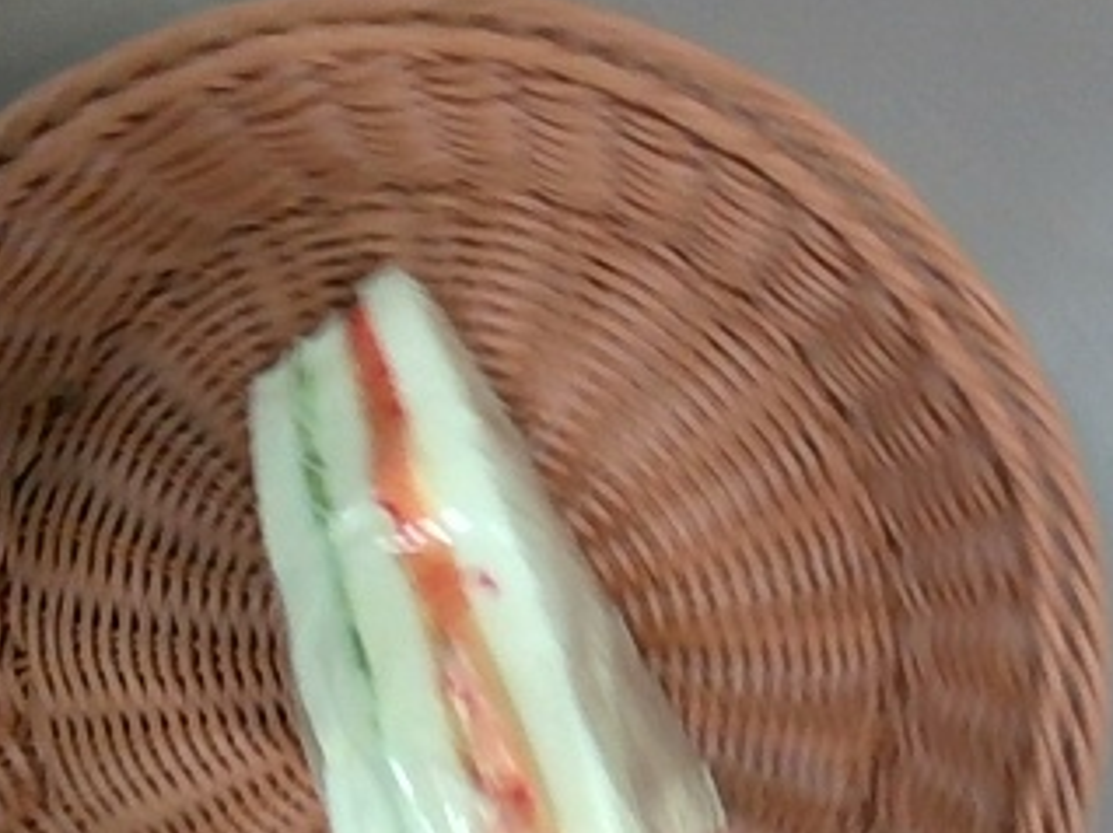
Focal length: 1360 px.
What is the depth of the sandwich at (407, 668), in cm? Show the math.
Physical span: about 6.4 cm
Edges: (310, 723), (588, 568)
Span in the image = sqrt((588 - 310)^2 + (723 - 568)^2) = 318 px
Distance = focal length * physical span / span in the image = 1360 * 6.4 / 318 = 27.4 cm
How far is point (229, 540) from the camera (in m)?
0.32
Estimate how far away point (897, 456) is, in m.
0.32
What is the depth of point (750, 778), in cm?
33.6
